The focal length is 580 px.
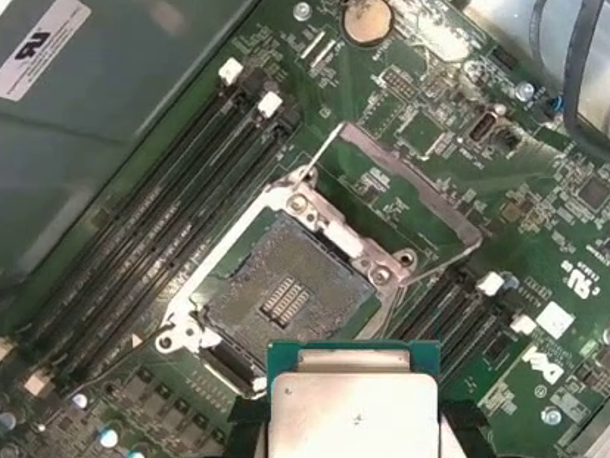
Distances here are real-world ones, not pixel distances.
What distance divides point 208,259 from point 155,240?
2.4cm

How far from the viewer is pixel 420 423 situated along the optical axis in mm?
146

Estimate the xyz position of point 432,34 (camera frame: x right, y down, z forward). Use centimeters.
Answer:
(5.5, -8.4, 24.6)

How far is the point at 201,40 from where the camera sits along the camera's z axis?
23.0 cm

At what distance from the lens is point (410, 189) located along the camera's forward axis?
25.1cm

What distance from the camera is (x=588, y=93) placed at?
259 millimetres

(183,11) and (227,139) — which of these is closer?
(183,11)

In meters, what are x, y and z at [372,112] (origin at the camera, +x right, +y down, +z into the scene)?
(0.029, -0.050, 0.249)

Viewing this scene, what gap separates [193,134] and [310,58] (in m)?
0.060

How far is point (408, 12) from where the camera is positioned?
9.66 inches

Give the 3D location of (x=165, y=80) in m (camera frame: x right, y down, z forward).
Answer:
(-0.055, -0.059, 0.229)

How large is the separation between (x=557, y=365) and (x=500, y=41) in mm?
147

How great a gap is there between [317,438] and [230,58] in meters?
0.165

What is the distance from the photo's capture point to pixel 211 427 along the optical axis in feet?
0.854

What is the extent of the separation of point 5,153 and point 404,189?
154 mm

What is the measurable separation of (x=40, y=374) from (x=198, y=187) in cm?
10.0

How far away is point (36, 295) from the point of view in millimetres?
257

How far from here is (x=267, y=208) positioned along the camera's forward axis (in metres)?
0.251

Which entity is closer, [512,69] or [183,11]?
[183,11]

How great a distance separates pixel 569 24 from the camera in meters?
0.257
